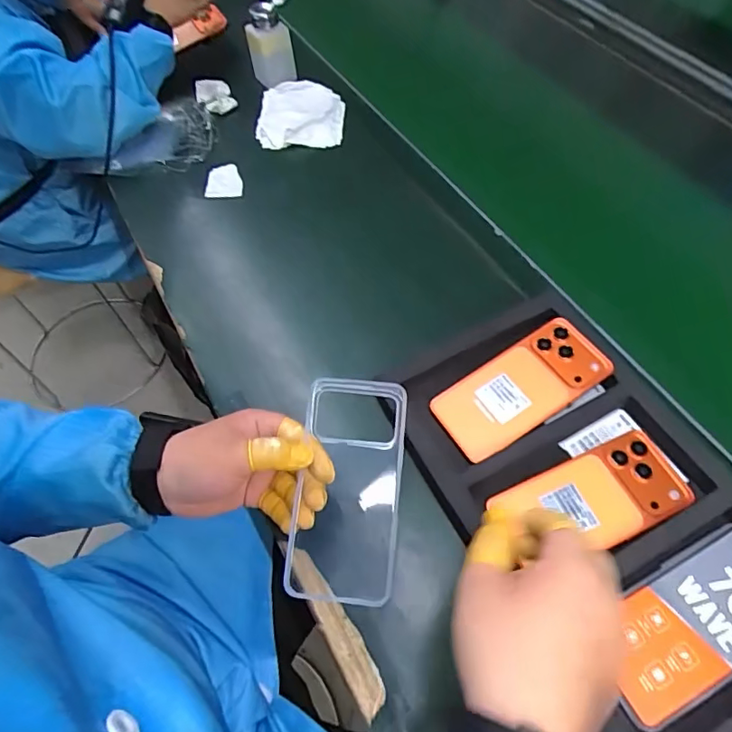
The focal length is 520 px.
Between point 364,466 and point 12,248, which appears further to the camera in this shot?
point 12,248

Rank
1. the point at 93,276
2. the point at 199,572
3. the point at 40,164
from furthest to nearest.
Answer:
1. the point at 93,276
2. the point at 40,164
3. the point at 199,572

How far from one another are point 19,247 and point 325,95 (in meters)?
0.61

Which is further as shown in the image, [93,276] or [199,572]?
[93,276]

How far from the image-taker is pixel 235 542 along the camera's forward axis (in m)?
0.58

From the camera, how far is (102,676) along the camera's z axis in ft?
0.96

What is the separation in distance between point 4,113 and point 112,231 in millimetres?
311

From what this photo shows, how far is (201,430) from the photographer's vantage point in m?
0.41

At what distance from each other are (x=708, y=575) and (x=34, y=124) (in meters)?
0.88

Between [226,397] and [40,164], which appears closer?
[226,397]

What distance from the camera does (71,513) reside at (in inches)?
15.60

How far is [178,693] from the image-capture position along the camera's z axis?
31.7 cm

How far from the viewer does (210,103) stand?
2.499ft

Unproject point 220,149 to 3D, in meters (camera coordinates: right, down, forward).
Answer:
(-0.205, -0.306, 0.729)

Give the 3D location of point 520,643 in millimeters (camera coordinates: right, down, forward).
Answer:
(80, 143, 266)

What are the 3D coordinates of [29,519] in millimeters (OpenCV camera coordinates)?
(-258, 118, 396)

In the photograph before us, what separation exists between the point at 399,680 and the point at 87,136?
0.73 m

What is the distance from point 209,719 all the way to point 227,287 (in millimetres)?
449

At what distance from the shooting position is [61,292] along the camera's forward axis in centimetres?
141.7

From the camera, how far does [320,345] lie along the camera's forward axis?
1.926 ft

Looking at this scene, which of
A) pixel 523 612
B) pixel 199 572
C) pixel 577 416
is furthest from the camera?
pixel 199 572

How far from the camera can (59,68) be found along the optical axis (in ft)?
2.15

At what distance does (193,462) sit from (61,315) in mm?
1294
